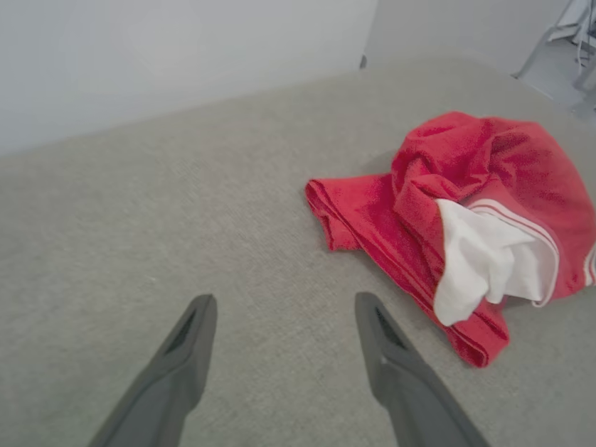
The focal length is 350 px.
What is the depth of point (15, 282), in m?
0.21
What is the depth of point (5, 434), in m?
0.16
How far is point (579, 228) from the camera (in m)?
0.25
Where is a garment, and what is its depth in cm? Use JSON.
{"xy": [470, 222], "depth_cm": 21.8}
